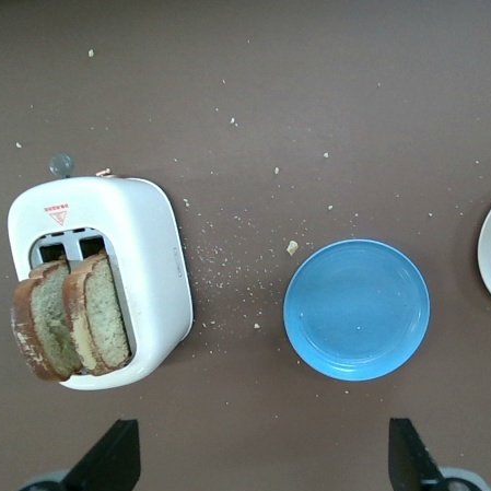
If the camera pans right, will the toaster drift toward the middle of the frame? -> no
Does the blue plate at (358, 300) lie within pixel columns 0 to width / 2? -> no
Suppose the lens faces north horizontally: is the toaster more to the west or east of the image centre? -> west
